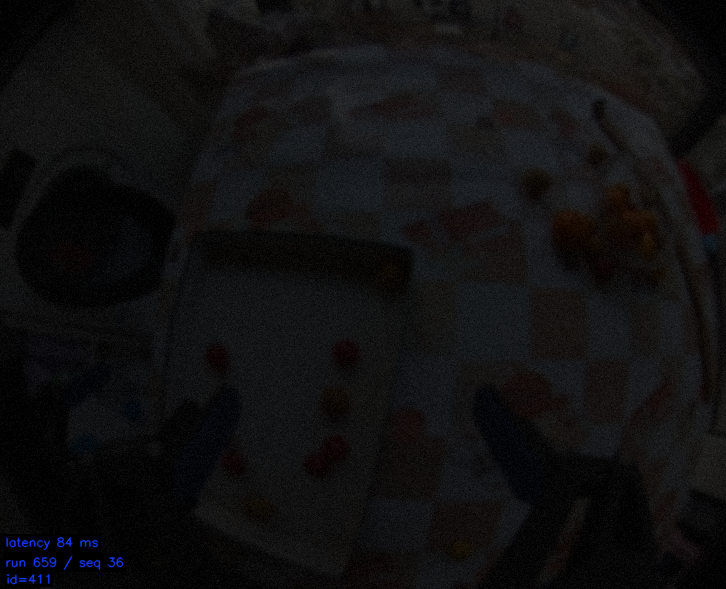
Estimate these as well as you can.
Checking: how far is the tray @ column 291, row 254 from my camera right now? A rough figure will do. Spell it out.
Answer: Twenty-five centimetres.
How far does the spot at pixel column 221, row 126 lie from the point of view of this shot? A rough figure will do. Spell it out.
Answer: Thirty-one centimetres.
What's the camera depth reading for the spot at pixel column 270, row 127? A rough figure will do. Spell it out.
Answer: Twenty-nine centimetres.
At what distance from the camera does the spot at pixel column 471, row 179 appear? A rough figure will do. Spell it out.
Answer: Twenty-three centimetres.
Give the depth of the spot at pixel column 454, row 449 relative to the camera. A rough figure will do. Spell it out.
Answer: Twenty centimetres.
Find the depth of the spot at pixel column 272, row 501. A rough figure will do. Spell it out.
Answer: Twenty-one centimetres.
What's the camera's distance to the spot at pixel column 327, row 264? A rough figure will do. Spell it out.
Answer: Twenty-four centimetres.
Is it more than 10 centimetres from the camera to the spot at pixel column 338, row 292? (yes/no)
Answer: Yes.
